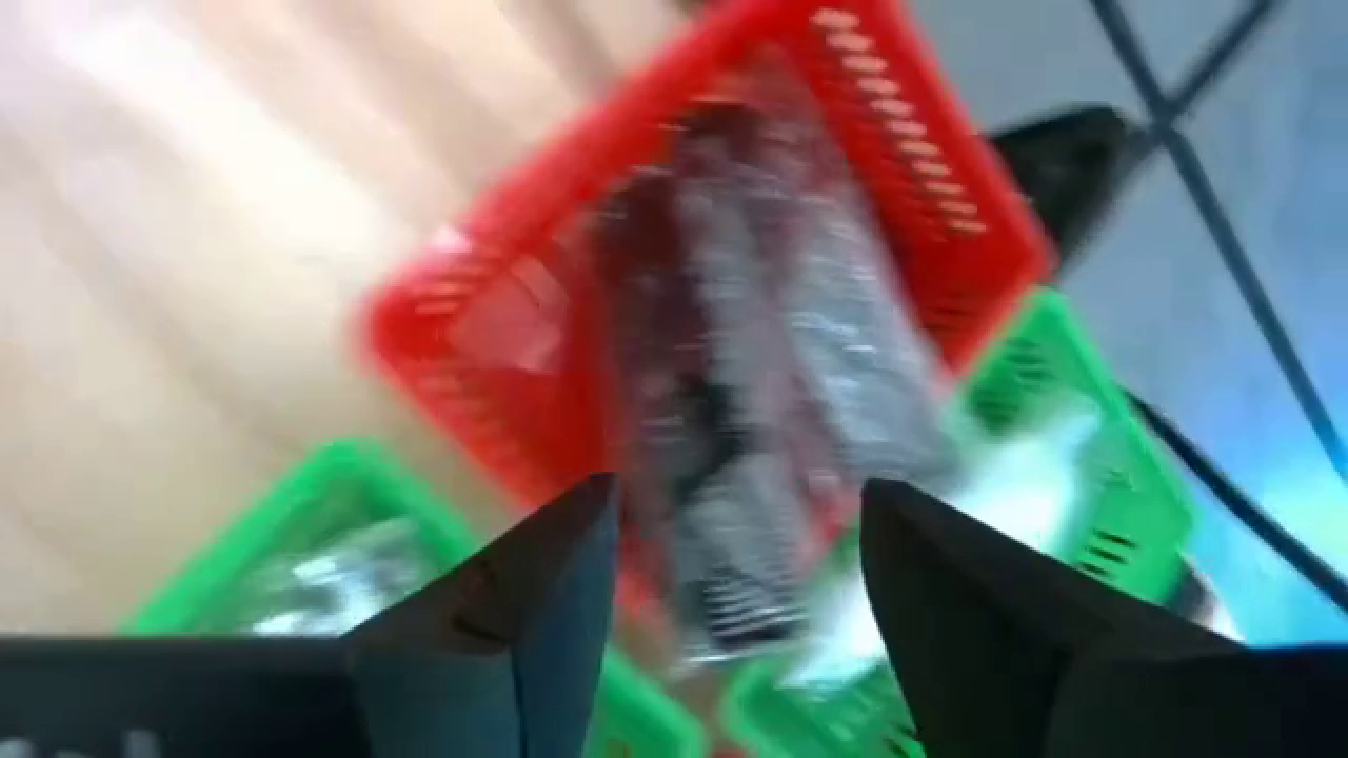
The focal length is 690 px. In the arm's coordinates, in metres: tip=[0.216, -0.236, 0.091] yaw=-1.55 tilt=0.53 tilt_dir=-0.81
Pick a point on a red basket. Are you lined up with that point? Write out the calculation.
Red basket: pixel (512, 407)
Spot straight below the gripper: (573, 438)
Offset right in the image ≈ -0.018 m
Offset up in the image ≈ 0.009 m
Image right, in the arm's axes = (cos(yaw), sin(yaw)) = (cos(-1.55), sin(-1.55)) = (0.021, -1.000)
Image up, in the arm's axes = (-sin(yaw), cos(yaw)) = (1.000, 0.021)
Move = offset right * image right + offset up * image up = -0.018 * (0.021, -1.000) + 0.009 * (1.000, 0.021) = (0.009, 0.018) m
Goal = tip + move = (0.216, -0.236) + (0.009, 0.018) = (0.225, -0.218) m
Distance to move = sqrt(0.009^2 + 0.018^2) = 0.02012 m
Lined up (within 0.02 m)? 0.02012 >= 0.02, so no
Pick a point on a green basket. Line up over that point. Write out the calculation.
Green basket: pixel (643, 725)
Spot straight below the gripper: (573, 438)
Offset right in the image ≈ 0.006 m
Offset up in the image ≈ -0.064 m
Image right, in the arm's axes = (cos(yaw), sin(yaw)) = (cos(-1.55), sin(-1.55)) = (0.021, -1.000)
Image up, in the arm's axes = (-sin(yaw), cos(yaw)) = (1.000, 0.021)
Move = offset right * image right + offset up * image up = 0.006 * (0.021, -1.000) + (-0.064) * (1.000, 0.021) = (-0.064, -0.007) m
Goal = tip + move = (0.216, -0.236) + (-0.064, -0.007) = (0.152, -0.243) m
Distance to move = sqrt((-0.064)^2 + (-0.007)^2) = 0.064 m
Lined up to begin with (within 0.02 m)? 0.064 >= 0.02, so no
